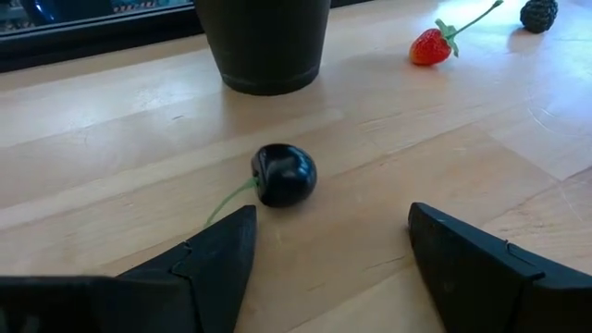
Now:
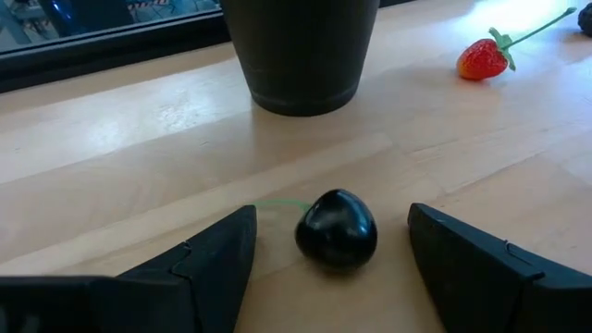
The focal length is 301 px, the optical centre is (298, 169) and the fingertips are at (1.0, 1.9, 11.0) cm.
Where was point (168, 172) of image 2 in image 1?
[142, 142]
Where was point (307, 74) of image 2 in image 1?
[270, 56]
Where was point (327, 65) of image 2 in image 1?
[287, 47]
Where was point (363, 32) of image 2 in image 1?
[319, 18]
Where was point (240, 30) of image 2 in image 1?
[210, 16]
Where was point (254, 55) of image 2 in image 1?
[223, 39]
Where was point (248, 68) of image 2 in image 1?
[217, 52]
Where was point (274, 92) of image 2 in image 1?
[241, 73]
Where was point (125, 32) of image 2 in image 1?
[106, 21]
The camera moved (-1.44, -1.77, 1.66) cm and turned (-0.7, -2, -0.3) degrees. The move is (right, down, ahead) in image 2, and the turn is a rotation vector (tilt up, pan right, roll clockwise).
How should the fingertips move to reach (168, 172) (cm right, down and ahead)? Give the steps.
In image 1: (142, 142)
Lens distortion: small
Without the rotation = (142, 142) rotated by (0.7, 2, 0.3) degrees = (155, 138)
Shift in y = 138 - 172 = -34 px
Pixels from centre = 138 - 169 = -31 px
Depth = (focal length * move down - pixels from centre * move ahead) / shift = (301 * (-1.77) - (-31) * 1.66) / (-34) = (-532.77 - (-51.46)) / (-34) = -481.31 / (-34) = 14.2 cm
Right of the camera = (x - centre x) * depth / focal length = (168 - 298) * 14.2 / 301 = -6.1 cm
Down from the camera = (y - centre y) * depth / focal length = (172 - 169) * 14.2 / 301 = 0.1 cm
Offset = (right, down, depth) - fingertips = (-6.1, 0.1, 14.2) - (1.0, 1.9, 11.0) = (-7.1, -1.8, 3.2) cm
Is that point where the fingertips would close? no
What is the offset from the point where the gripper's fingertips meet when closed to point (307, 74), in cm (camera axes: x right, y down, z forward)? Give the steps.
In image 1: (270, 56)
Lens distortion: small
Without the rotation = (270, 56) rotated by (0.7, 2, 0.3) degrees = (281, 52)
Shift in x = 281 - 307 = -26 px
Pixels from centre = 281 - 298 = -17 px
Depth = (focal length * move right - pixels from centre * move ahead) / shift = (301 * (-1.44) - (-17) * 1.66) / (-26) = (-433.44 - (-28.22)) / (-26) = -405.22 / (-26) = 15.6 cm
Right of the camera = (x - centre x) * depth / focal length = (307 - 298) * 15.6 / 301 = 0.5 cm
Down from the camera = (y - centre y) * depth / focal length = (74 - 169) * 15.6 / 301 = -4.9 cm
Offset = (right, down, depth) - fingertips = (0.5, -4.9, 15.6) - (1.0, 1.9, 11.0) = (-0.5, -6.8, 4.6) cm
Is that point where the fingertips would close? no
